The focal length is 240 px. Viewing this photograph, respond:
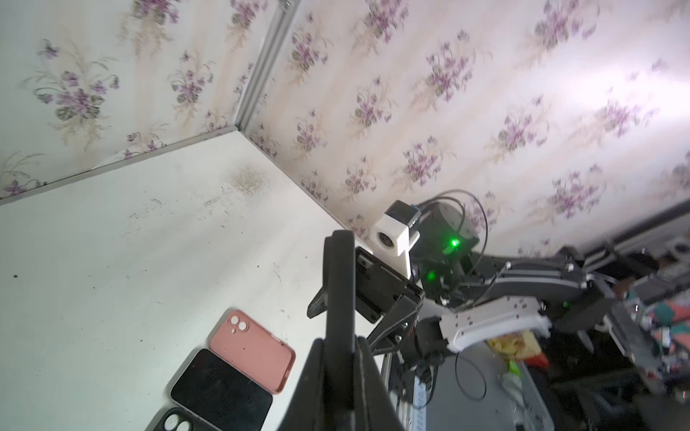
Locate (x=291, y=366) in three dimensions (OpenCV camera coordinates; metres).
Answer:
(-0.092, 0.272, 0.458)

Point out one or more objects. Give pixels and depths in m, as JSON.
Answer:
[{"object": "phone", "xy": [223, 392], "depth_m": 0.376}]

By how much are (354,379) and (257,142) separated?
0.898 m

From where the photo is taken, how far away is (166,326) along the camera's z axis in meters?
0.388

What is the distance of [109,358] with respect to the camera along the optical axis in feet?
1.087

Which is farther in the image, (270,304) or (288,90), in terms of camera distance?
(288,90)

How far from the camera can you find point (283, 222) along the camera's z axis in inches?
26.21

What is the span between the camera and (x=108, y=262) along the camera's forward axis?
392 mm

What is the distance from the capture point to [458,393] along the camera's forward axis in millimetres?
682

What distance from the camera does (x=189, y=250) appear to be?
1.562 feet

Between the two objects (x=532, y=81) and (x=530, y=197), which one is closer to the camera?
(x=532, y=81)

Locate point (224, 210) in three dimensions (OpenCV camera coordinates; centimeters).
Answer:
(-27.6, -0.5, 57.9)

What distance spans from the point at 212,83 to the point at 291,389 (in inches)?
27.06

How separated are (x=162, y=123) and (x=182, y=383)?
1.697 ft

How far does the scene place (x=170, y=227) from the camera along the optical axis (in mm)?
481

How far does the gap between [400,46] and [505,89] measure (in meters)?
0.279

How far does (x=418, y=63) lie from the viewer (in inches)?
24.60

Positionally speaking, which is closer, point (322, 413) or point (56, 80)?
point (322, 413)
